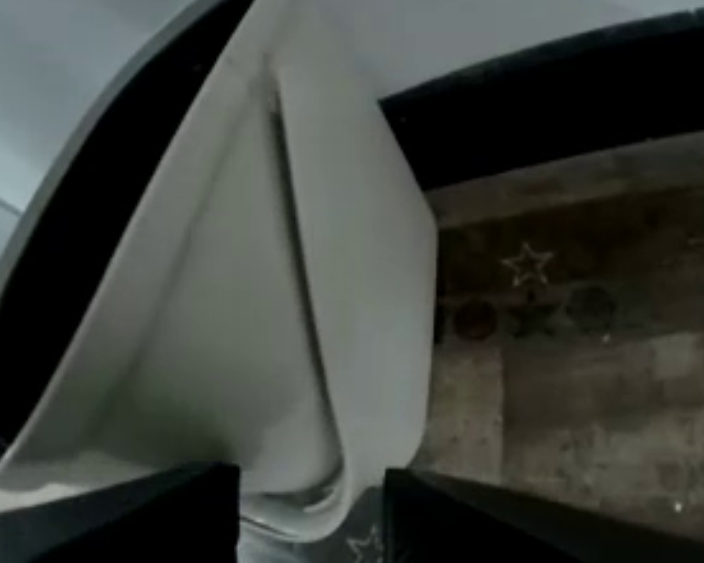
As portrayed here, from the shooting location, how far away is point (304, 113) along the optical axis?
0.388 feet

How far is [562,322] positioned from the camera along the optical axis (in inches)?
9.25

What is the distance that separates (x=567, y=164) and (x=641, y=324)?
0.136 metres

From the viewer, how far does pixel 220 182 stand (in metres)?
0.101

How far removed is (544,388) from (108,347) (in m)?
0.235

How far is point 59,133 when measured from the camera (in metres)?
0.308

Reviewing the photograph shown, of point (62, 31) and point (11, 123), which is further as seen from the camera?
point (11, 123)

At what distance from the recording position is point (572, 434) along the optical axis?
0.669ft

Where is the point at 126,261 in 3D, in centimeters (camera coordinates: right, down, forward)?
(-5.3, -0.5, 8.1)

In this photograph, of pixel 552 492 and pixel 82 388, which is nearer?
pixel 82 388

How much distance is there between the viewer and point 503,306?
0.848ft

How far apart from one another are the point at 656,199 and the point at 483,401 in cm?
18.6

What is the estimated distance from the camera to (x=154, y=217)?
0.087m

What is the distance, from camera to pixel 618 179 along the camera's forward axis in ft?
0.833

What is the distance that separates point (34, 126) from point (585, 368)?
0.509m

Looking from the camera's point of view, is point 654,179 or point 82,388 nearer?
point 82,388

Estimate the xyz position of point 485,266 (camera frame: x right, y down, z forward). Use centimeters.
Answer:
(9.8, -1.1, 27.8)

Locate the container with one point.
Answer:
[266, 284]
